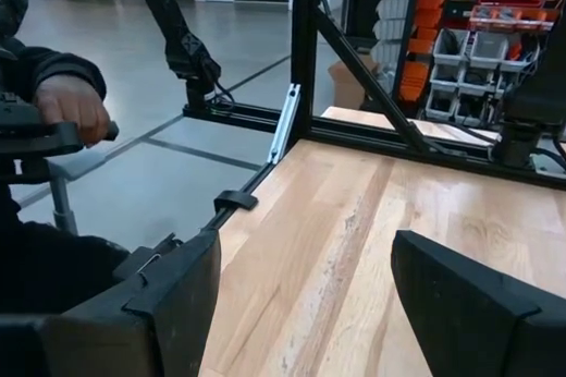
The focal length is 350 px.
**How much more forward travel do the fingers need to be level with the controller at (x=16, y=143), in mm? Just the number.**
238

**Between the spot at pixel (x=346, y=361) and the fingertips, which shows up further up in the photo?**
the fingertips

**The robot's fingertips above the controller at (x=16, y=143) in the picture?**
no

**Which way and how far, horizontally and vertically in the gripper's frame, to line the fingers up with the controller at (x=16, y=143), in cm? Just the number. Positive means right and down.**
(-26.1, 2.8)

